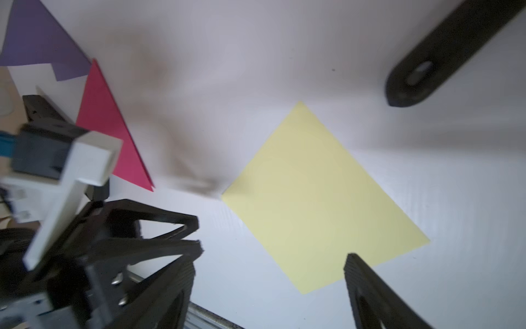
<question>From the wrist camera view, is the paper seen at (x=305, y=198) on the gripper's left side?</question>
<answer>No.</answer>
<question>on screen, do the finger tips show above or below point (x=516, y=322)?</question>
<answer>Above.</answer>
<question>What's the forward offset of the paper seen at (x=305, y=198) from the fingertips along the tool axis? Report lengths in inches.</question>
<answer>~3.1 in.</answer>
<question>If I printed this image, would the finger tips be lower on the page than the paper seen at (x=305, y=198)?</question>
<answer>Yes.</answer>
